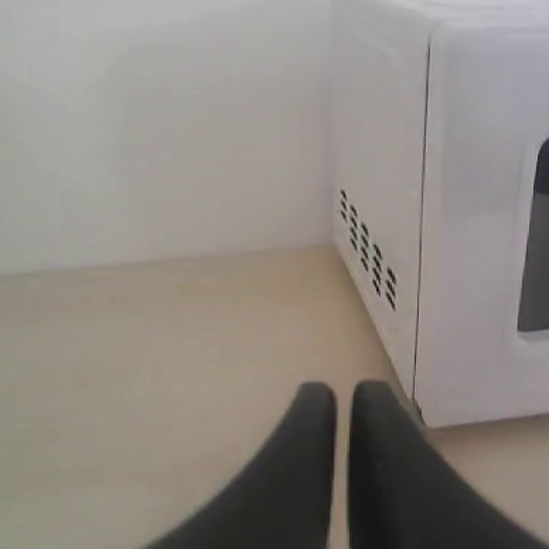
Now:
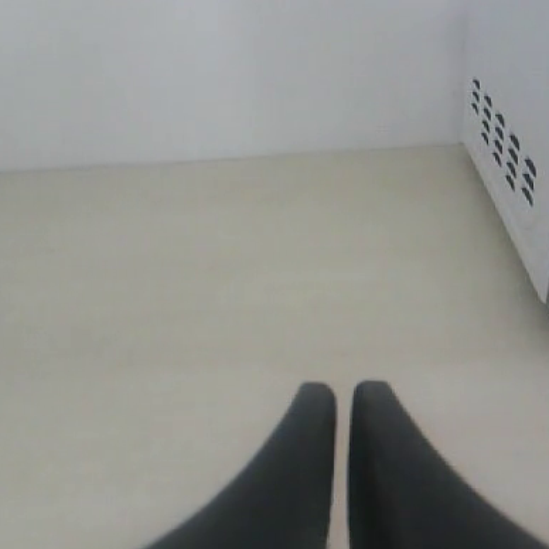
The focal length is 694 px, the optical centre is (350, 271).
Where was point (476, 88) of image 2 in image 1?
[343, 198]
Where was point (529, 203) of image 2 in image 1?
[393, 308]
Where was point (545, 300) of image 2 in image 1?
[411, 398]
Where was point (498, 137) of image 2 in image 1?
[364, 246]
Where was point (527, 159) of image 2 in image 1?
[388, 268]
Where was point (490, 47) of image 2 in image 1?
[351, 163]
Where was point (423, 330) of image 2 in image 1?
hidden
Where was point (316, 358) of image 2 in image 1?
[192, 473]
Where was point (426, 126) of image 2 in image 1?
[300, 230]
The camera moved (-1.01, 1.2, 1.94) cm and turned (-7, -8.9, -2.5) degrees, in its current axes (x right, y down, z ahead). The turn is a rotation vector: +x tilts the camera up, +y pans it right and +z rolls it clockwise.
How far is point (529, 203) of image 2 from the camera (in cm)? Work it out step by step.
In image 1: (393, 308)
Lens distortion: small
Without the rotation = (393, 308) rotated by (7, 8.9, 2.5) degrees = (504, 227)
Parallax in x = 504 - 529 = -25 px
Pixels from centre = 504 - 350 = 154 px
Depth = (focal length * move right - pixels from centre * move ahead) / parallax = (694 * (-1.01) - 154 * 1.94) / (-25) = (-700.94 - 298.76) / (-25) = -999.7 / (-25) = 40.0 cm
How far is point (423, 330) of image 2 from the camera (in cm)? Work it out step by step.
In image 1: hidden, so can't triangulate
Estimated depth: about 42.5 cm
